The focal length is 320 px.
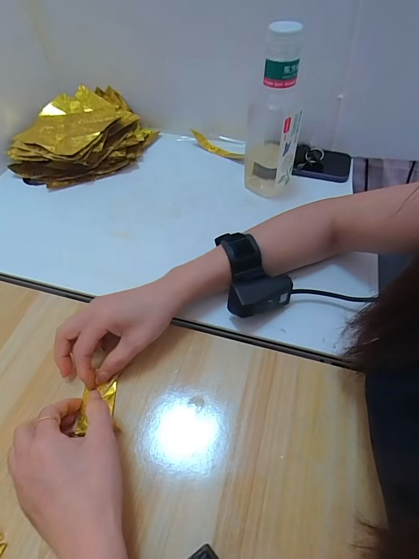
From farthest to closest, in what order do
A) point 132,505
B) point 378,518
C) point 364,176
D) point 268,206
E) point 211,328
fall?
point 364,176
point 268,206
point 211,328
point 132,505
point 378,518

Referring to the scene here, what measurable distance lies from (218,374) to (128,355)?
92 mm

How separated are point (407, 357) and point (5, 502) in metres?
0.445

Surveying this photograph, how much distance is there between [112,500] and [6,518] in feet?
0.365

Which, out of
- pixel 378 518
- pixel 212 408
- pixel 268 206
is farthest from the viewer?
pixel 268 206

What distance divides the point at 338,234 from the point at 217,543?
0.309 metres

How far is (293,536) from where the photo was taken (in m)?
0.246

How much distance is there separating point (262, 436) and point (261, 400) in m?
0.032

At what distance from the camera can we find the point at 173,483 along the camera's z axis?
27.5 cm

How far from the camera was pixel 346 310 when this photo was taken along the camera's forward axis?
0.360 meters

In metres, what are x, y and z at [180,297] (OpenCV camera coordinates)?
(-0.029, 0.018, 0.326)

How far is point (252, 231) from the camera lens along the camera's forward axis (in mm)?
371

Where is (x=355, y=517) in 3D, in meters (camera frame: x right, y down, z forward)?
(0.109, 0.178, 0.243)

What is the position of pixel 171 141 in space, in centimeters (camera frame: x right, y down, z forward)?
(-7.1, -25.4, 60.0)

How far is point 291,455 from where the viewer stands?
0.920ft

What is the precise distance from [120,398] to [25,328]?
151 millimetres

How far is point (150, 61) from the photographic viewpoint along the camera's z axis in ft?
1.591

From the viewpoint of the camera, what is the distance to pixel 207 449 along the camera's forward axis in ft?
0.948

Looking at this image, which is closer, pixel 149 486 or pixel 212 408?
pixel 149 486

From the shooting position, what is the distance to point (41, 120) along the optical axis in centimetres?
57.3

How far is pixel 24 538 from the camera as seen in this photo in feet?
0.833

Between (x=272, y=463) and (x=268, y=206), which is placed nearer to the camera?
(x=272, y=463)

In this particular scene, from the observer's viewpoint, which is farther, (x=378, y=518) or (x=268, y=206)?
(x=268, y=206)
